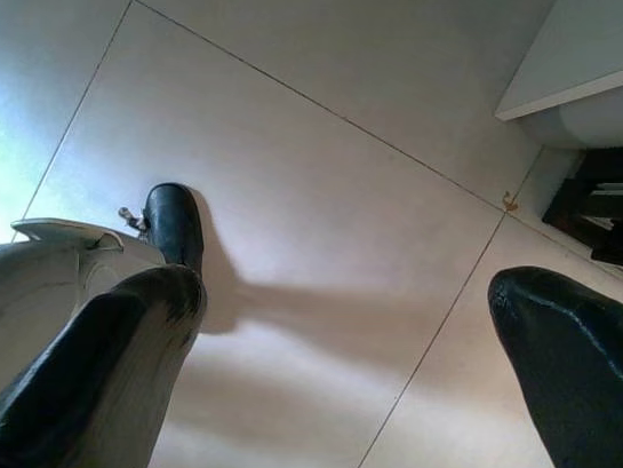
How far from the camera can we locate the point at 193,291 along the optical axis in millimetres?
99

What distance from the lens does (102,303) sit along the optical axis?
0.237 ft

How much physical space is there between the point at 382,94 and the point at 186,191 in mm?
291

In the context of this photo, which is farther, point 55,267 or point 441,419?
point 441,419

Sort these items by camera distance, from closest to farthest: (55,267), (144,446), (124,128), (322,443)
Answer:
(144,446)
(55,267)
(124,128)
(322,443)

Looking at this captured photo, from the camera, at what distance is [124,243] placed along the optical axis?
1.071 ft

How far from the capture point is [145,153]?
1.968ft

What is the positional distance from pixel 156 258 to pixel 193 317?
0.269m

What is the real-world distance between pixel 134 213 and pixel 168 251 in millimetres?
80

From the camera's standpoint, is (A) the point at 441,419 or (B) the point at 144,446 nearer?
(B) the point at 144,446

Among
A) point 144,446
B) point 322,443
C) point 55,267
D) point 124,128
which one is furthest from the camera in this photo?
point 322,443

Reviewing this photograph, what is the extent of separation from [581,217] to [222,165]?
0.484 meters

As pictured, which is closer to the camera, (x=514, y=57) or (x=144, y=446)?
(x=144, y=446)

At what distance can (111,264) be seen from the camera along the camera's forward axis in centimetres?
31.7

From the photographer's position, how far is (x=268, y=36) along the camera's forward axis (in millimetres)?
591

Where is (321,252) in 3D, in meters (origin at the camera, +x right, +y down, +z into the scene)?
(0.013, 0.026, 0.641)

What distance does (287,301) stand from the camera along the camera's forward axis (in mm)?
647

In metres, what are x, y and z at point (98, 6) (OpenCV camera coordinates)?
(-0.265, -0.283, 0.572)

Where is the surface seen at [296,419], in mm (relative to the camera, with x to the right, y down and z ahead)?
(-23, 276, 678)

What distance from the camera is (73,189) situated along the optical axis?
601 mm

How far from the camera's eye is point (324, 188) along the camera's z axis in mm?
628

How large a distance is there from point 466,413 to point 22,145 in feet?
2.418

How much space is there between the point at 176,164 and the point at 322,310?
284mm
